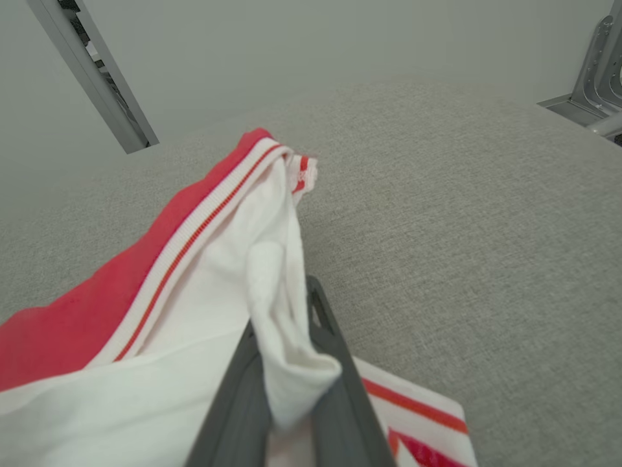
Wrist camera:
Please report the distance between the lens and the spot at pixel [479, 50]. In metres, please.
Estimated at 0.676m.
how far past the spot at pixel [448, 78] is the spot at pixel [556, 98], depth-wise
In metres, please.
That's about 0.493m.
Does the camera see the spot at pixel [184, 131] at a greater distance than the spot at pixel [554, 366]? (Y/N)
Y
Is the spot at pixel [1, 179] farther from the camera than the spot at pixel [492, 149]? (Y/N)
Y
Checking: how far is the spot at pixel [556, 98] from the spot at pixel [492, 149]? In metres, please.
Approximately 0.795m.
